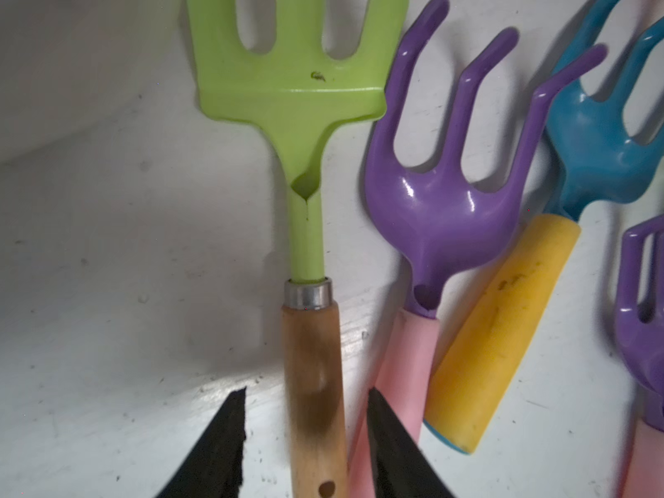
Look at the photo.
Along the camera's viewing axis, the spot at pixel (460, 434) is 12 centimetres out.
Of the spot at pixel (372, 319) and the spot at pixel (504, 482), the one nearer the lens is the spot at pixel (372, 319).
The camera's distance to the spot at pixel (521, 143) comes out to 13 centimetres.
The image puts the spot at pixel (358, 69) at a depth of 11 centimetres.
Between the spot at pixel (303, 35) and the spot at pixel (347, 235), the object deeper in the scene is the spot at pixel (347, 235).
The spot at pixel (504, 482) and the spot at pixel (521, 143) sit about 16 centimetres from each other.
